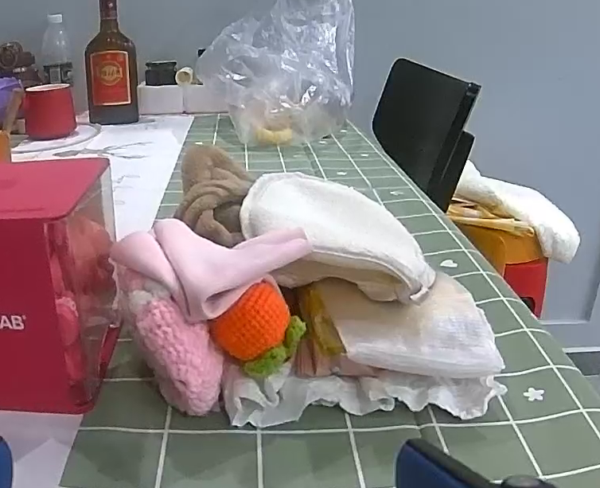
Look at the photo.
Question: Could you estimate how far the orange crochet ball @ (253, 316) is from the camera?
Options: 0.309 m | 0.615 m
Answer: 0.309 m

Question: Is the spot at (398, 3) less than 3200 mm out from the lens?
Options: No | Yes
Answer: Yes

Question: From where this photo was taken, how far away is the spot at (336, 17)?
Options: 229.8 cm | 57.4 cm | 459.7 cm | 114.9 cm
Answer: 114.9 cm

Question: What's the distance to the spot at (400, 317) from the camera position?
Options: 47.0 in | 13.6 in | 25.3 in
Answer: 13.6 in

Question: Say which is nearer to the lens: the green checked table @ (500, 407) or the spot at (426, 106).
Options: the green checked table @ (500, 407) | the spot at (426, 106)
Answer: the green checked table @ (500, 407)

